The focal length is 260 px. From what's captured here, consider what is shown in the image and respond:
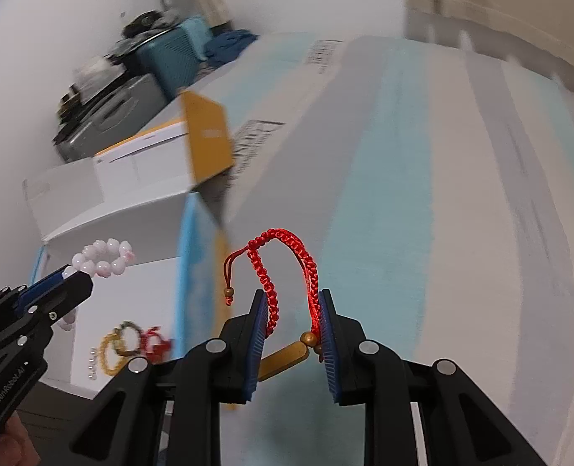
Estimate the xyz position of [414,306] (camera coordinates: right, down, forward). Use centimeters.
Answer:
(14.8, 8.6, 26.5)

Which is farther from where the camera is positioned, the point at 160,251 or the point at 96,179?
the point at 96,179

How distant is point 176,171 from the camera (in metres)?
0.49

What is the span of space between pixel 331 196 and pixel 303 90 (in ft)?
1.36

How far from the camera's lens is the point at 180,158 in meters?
0.48

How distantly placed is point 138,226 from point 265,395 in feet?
0.88

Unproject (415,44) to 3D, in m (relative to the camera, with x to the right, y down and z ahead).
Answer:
(0.487, -0.731, 0.700)

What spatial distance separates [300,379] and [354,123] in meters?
0.48

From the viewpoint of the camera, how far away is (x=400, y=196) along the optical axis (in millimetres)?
364

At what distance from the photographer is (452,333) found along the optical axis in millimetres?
235

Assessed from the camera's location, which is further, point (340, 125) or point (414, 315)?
point (340, 125)

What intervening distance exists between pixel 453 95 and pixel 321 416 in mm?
760

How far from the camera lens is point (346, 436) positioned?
203mm

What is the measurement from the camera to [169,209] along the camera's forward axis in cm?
29.4

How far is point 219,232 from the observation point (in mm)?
336

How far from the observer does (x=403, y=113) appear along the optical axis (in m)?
0.50

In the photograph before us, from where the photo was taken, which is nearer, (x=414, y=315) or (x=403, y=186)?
(x=414, y=315)

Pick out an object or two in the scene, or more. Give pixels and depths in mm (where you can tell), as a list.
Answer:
- red braided cord bracelet (284, 264)
- yellow tube bead (284, 360): 113 mm
- white box (130, 297): 347 mm
